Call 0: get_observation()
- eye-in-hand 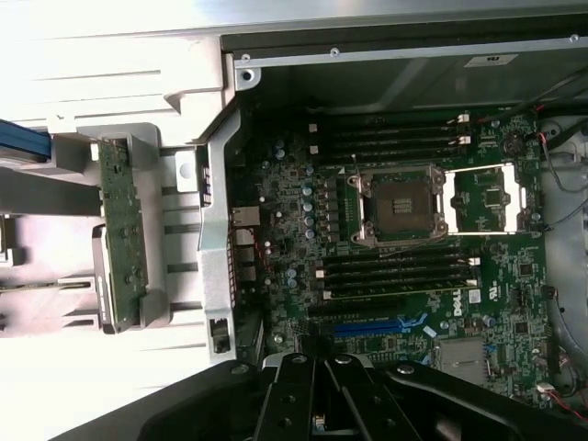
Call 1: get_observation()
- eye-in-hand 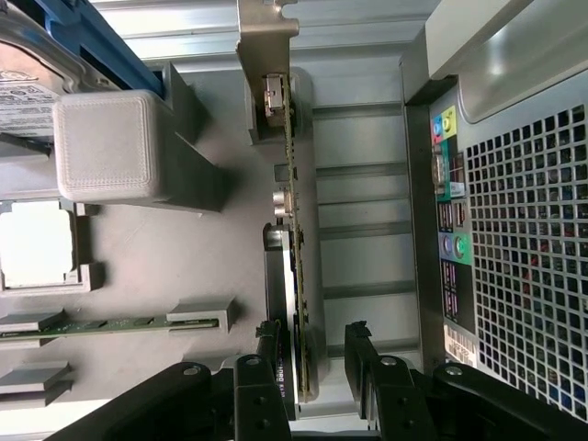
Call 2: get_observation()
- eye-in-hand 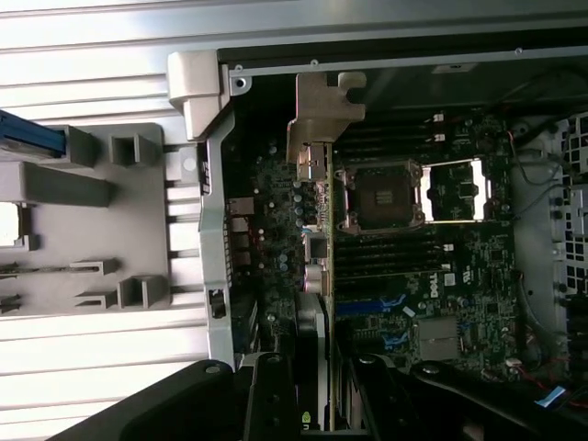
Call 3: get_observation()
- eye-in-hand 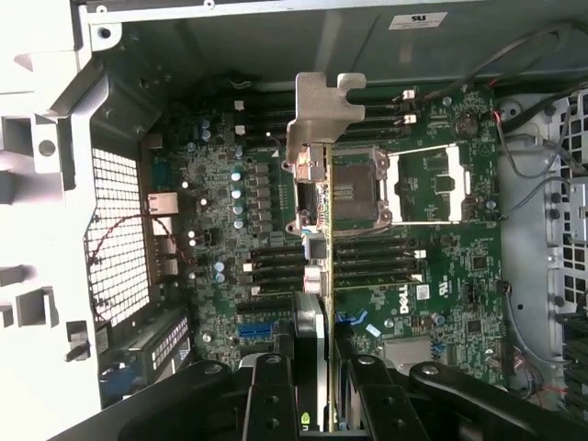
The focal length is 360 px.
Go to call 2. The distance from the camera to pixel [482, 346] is forty centimetres.
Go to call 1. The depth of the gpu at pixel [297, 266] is sixteen centimetres.
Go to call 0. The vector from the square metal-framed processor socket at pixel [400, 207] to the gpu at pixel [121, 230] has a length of twenty-six centimetres.
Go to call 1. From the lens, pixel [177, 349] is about twenty-four centimetres away.
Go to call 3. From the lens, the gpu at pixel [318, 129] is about thirteen centimetres away.
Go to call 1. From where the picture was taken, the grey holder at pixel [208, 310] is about twenty-one centimetres away.
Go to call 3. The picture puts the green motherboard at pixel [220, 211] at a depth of thirty-two centimetres.
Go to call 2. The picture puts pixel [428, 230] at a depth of thirty-nine centimetres.
